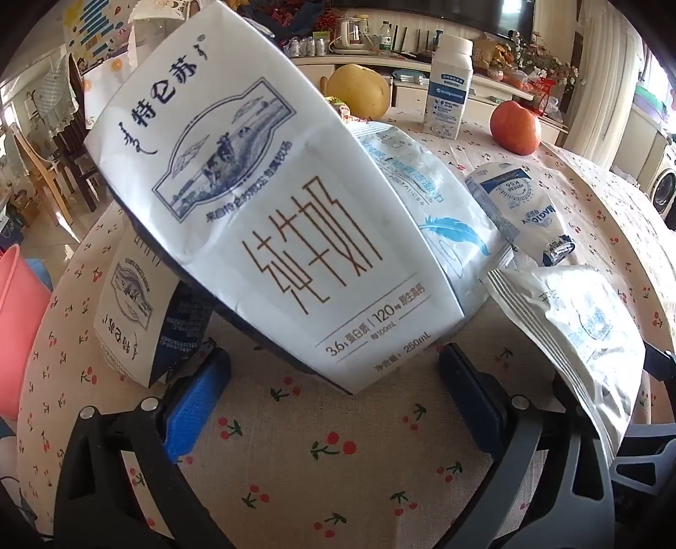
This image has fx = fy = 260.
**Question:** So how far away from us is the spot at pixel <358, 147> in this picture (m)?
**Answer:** 0.056

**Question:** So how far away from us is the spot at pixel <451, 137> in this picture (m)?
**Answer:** 0.264

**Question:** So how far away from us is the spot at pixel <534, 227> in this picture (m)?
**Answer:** 0.127

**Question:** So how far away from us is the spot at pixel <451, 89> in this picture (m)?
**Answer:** 0.213

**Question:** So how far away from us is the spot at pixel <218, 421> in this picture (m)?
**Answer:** 0.096

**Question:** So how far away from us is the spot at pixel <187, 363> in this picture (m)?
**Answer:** 0.111

